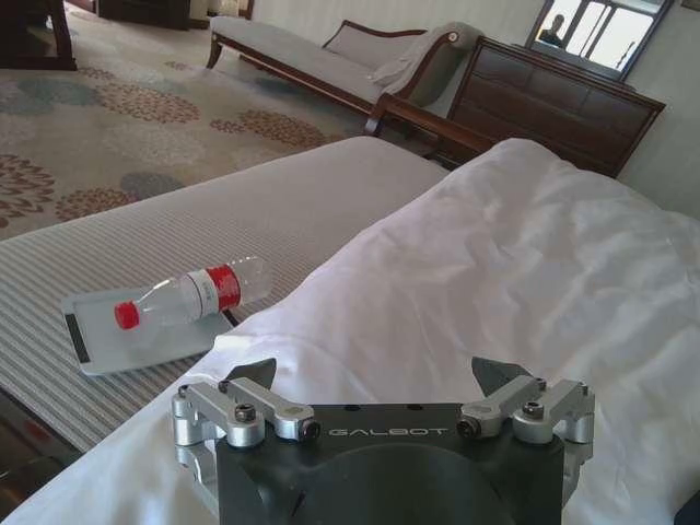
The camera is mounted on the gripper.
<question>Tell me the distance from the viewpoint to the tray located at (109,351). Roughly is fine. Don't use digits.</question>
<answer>four hundred ninety-six millimetres</answer>
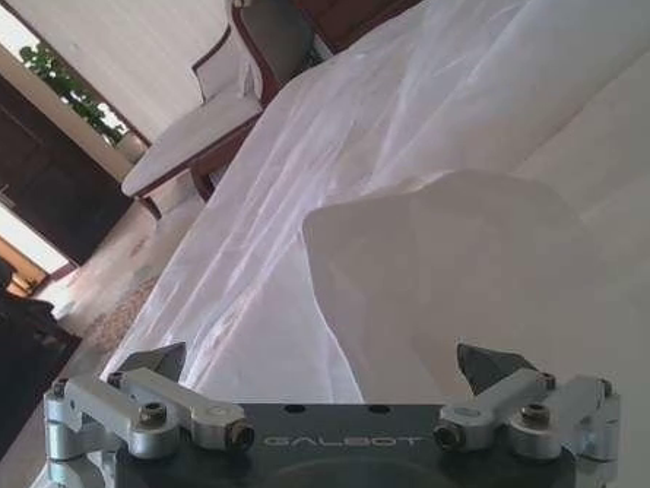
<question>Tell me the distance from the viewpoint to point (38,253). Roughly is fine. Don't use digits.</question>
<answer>four thousand eight hundred seventy-eight millimetres</answer>
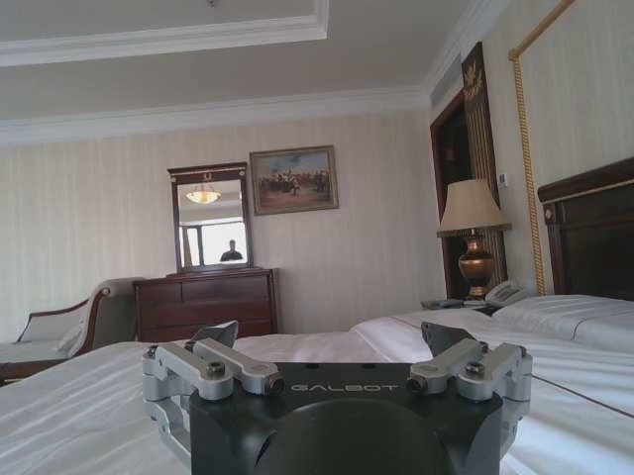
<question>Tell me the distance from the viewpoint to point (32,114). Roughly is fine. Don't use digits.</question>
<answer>three thousand five hundred thirteen millimetres</answer>
